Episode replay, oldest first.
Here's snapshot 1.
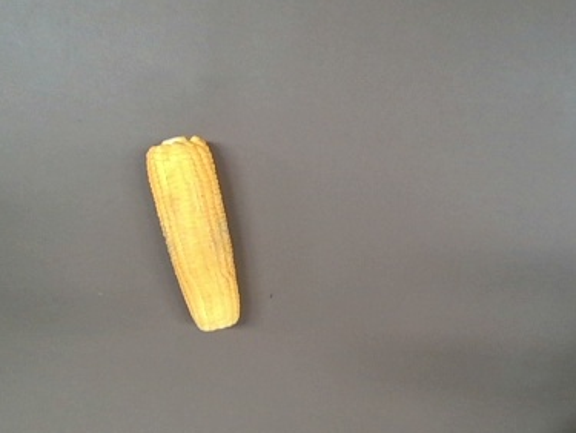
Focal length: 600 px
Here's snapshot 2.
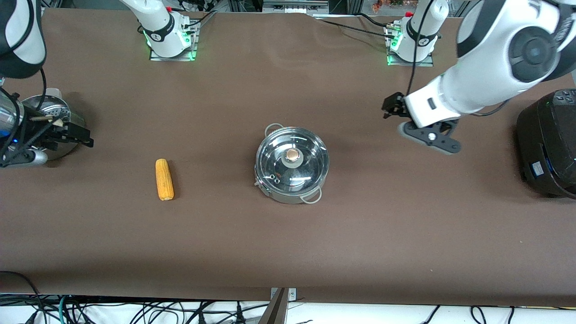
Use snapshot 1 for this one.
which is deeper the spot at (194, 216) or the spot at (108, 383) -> the spot at (108, 383)
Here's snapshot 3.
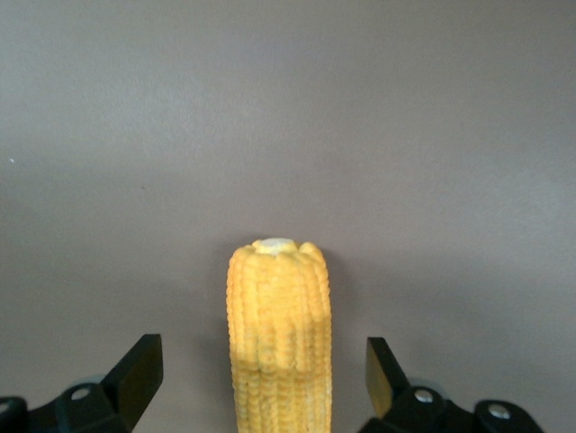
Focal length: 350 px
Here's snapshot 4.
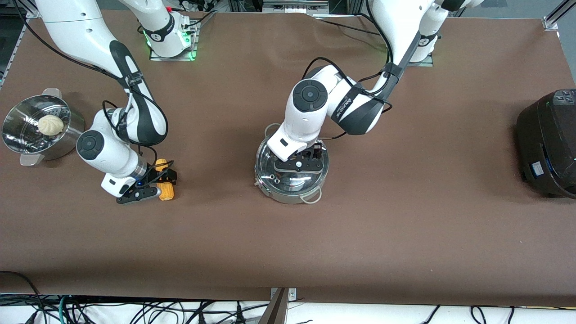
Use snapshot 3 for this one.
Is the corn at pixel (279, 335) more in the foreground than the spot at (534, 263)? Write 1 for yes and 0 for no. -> 1
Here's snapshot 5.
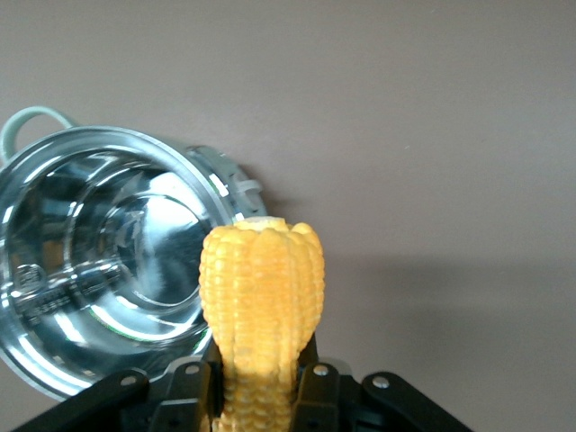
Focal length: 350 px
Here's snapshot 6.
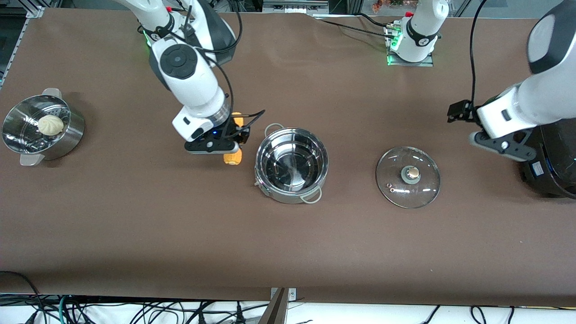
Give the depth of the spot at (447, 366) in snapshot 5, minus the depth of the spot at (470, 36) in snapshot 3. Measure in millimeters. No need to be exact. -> 208 millimetres
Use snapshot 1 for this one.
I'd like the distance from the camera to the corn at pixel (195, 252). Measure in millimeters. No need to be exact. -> 455 millimetres
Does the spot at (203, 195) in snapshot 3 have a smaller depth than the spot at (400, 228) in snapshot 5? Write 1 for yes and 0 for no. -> 1
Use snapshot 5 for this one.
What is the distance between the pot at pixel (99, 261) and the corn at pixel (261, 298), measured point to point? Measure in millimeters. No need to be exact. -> 330 millimetres
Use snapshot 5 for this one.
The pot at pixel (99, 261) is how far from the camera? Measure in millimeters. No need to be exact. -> 384 millimetres
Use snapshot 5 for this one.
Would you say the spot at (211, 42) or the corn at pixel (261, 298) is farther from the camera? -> the spot at (211, 42)
